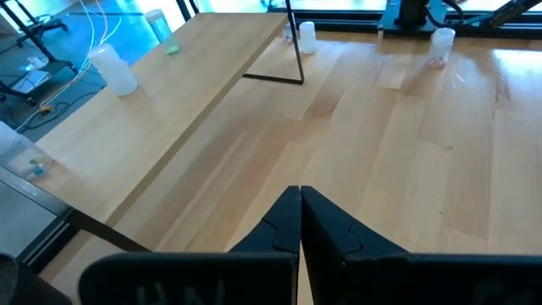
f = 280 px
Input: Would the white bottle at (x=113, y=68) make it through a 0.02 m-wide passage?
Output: no
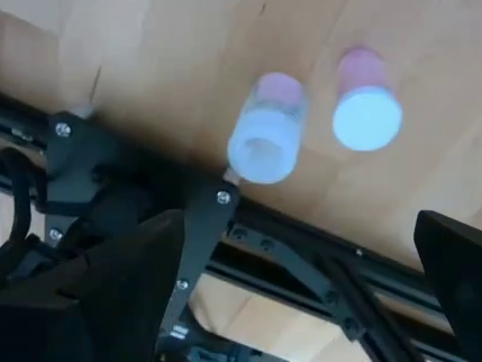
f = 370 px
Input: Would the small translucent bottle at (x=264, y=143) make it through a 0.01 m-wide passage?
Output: no
